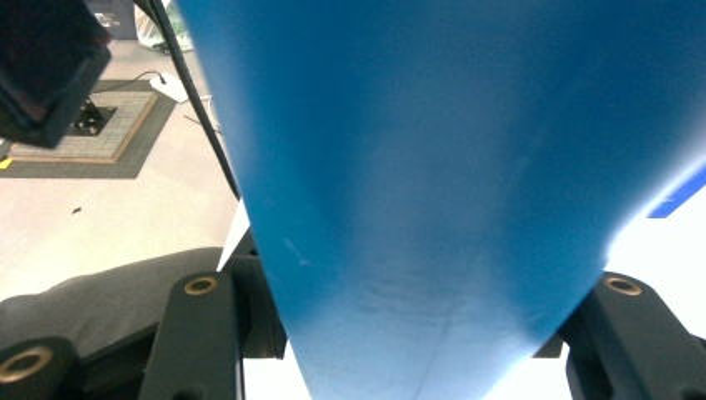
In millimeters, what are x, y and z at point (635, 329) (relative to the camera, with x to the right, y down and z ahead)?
(49, 22, 62)

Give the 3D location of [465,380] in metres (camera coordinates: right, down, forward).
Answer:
(0.026, 0.041, 0.082)

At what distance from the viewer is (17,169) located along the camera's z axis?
51.51 inches

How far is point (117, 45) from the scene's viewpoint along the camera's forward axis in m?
1.844

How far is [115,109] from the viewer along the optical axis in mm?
1488

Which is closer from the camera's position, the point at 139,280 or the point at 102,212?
the point at 139,280

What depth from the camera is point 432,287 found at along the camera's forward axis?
0.055 metres

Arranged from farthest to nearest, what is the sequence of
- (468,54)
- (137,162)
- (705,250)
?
(137,162) → (705,250) → (468,54)

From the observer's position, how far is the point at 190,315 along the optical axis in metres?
0.064

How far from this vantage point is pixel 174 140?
139.3cm

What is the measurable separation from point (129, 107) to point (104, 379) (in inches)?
68.19

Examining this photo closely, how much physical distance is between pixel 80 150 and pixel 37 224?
0.314 m

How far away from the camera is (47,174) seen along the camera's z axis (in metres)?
1.290

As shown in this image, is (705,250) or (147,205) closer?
(705,250)

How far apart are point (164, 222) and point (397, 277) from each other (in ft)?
4.096

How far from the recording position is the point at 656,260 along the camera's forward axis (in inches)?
11.36

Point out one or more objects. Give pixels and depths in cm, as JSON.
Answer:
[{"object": "floor", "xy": [107, 200], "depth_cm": 120.2}]

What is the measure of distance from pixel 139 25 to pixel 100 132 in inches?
29.03
